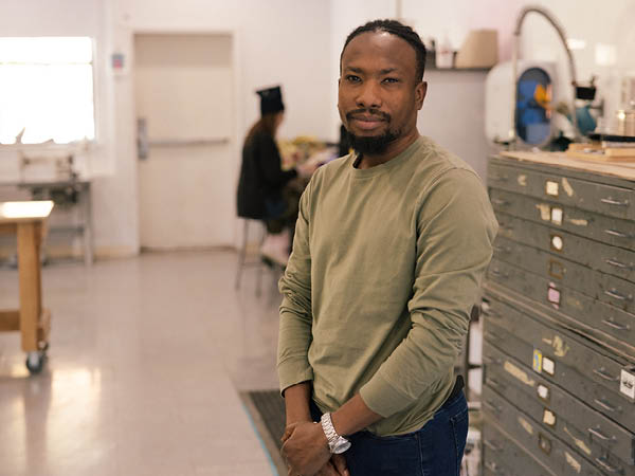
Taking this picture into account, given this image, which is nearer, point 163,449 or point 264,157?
point 163,449

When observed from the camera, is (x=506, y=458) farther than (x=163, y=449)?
No

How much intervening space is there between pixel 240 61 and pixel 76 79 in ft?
5.29

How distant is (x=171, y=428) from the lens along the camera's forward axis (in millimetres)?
4613

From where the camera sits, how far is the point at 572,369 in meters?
2.92

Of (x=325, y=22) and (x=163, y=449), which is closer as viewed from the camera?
(x=163, y=449)

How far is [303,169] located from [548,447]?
15.3 feet

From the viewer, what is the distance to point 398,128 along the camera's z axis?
1.77 meters

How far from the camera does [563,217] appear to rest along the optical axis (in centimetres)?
292

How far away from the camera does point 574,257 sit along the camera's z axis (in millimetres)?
2883

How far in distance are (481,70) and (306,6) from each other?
4.00 meters

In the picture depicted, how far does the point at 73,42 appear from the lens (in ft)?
29.4

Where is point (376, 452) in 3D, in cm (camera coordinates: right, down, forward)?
(12, 42, 182)

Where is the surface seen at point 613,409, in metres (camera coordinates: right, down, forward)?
(0.86, 0.50, 2.71)

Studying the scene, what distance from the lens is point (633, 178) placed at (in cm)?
254

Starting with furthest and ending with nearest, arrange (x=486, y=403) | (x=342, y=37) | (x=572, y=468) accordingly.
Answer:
(x=342, y=37) → (x=486, y=403) → (x=572, y=468)

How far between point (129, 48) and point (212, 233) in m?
2.06

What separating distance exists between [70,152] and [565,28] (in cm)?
557

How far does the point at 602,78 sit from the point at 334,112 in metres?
4.88

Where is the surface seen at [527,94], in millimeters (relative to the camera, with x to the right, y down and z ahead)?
(1118, -763, 4930)

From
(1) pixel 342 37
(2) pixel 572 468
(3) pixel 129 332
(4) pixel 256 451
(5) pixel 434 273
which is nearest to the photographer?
(5) pixel 434 273

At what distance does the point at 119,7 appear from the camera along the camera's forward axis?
8.81 m

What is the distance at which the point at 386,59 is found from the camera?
174 centimetres
